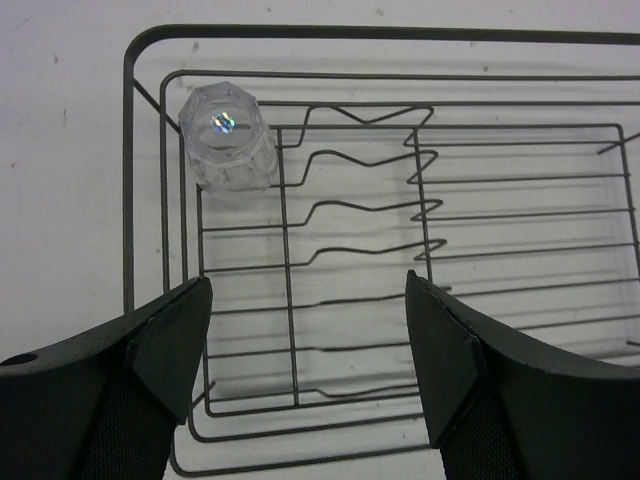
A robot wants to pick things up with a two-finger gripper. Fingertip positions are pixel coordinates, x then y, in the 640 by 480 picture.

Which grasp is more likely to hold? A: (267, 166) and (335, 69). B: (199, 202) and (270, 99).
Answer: B

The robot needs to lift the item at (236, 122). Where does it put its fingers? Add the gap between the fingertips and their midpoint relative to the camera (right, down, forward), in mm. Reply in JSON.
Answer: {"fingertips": [[199, 202], [263, 91]], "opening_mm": 87, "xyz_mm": [-61, -64, 255]}

